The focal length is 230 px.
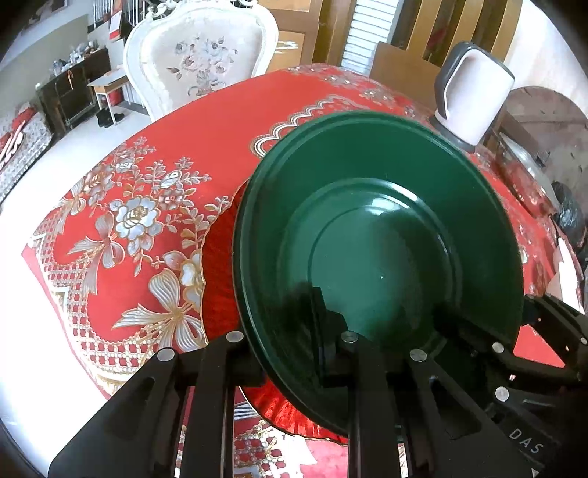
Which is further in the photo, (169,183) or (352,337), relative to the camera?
(169,183)

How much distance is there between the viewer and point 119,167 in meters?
0.202

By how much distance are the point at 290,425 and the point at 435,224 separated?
161 mm

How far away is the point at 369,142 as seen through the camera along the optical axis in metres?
0.127

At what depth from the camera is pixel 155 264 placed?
0.153 m

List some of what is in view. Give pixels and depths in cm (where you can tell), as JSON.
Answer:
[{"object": "red floral tablecloth", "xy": [128, 220], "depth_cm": 16.9}, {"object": "red plate", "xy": [221, 279], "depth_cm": 11.0}, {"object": "white upholstered chair", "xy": [198, 58], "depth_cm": 46.9}, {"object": "green plate", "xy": [379, 257], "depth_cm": 14.1}, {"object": "white kettle", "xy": [474, 92]}]

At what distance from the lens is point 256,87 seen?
1.142 ft

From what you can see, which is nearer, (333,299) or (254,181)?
(254,181)

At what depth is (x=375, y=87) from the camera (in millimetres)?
467

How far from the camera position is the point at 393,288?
135mm

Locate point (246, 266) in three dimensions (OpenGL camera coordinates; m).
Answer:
(-0.015, -0.008, -0.074)

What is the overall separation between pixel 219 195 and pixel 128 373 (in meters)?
0.168

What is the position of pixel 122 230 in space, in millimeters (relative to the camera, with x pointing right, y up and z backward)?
(-150, 9, -162)

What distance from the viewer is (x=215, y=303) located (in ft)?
0.337

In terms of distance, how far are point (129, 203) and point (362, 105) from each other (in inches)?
16.32

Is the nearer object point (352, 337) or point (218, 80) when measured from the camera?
point (352, 337)

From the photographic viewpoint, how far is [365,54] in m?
0.731

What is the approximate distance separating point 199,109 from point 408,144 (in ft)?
0.988
